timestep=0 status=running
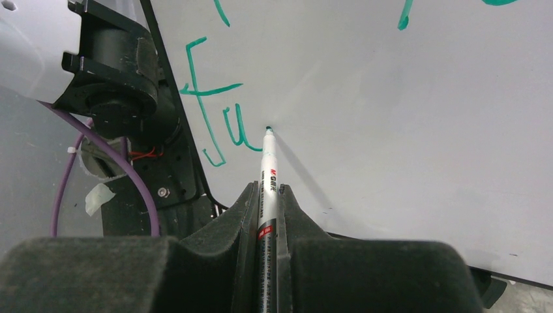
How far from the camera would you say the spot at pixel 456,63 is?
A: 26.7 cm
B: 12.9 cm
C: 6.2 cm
B
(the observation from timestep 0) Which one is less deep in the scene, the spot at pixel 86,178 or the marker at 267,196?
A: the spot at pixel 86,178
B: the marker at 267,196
B
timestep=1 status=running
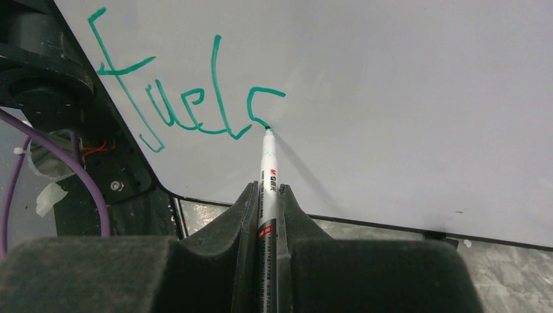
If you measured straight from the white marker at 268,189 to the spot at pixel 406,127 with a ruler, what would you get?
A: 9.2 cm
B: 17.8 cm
A
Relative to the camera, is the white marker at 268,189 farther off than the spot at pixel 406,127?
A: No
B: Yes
A
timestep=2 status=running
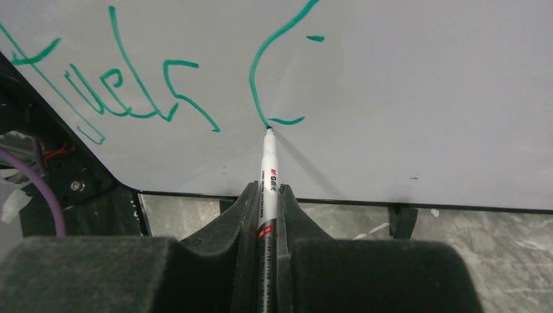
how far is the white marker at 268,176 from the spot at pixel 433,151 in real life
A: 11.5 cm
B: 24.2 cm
A
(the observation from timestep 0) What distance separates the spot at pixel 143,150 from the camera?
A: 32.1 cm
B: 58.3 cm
A
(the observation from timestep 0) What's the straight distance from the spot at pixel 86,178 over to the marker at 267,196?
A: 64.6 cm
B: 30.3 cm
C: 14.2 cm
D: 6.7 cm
B
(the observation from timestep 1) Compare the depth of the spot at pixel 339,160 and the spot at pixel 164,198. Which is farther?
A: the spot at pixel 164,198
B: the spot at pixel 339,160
A
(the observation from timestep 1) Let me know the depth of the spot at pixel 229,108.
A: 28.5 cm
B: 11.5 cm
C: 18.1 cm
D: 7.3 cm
C
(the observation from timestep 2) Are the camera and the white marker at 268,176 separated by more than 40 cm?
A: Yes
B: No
B
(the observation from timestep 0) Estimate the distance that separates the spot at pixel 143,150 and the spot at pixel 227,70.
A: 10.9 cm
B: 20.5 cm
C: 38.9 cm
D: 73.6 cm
B
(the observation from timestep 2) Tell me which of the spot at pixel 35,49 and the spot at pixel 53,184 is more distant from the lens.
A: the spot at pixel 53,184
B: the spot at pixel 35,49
A
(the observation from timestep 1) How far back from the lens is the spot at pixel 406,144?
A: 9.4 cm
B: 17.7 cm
B
